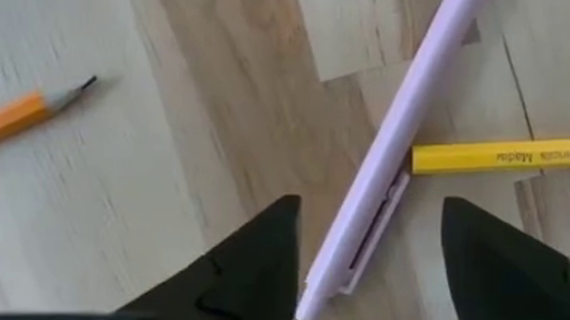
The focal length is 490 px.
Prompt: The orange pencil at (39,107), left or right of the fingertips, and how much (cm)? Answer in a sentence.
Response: Relative to the jaws, the side-to-side position of the orange pencil at (39,107) is 9.3 centimetres to the left.

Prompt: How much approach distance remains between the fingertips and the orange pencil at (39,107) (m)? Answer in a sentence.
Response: The approach-axis offset between the TCP and the orange pencil at (39,107) is 0.033 metres.

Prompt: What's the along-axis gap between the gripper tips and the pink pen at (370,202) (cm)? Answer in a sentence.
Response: Along the gripper's pointing direction, the pink pen at (370,202) lies ahead of the fingertips by 2.4 centimetres.

